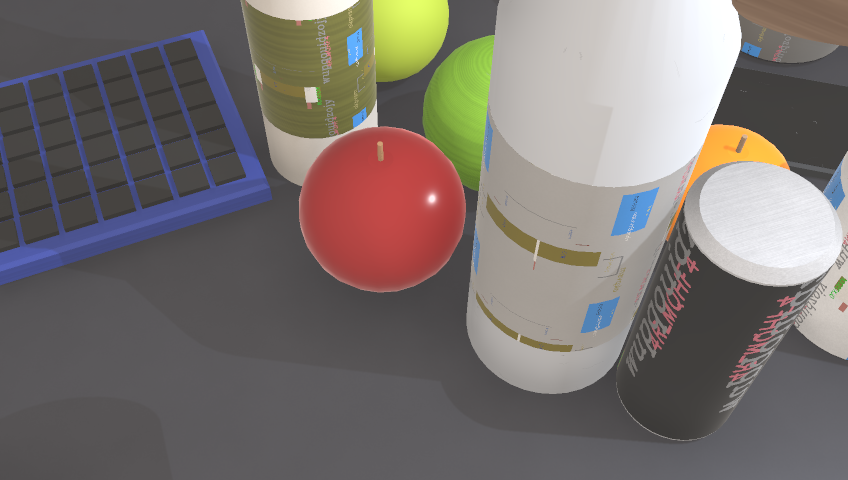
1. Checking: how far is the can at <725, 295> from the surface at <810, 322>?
roughly 0.138m
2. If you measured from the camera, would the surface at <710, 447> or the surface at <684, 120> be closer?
Looks like the surface at <684, 120>.
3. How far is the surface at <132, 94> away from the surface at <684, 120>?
Approximately 0.330m.
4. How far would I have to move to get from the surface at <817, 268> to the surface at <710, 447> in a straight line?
I get 0.132m.
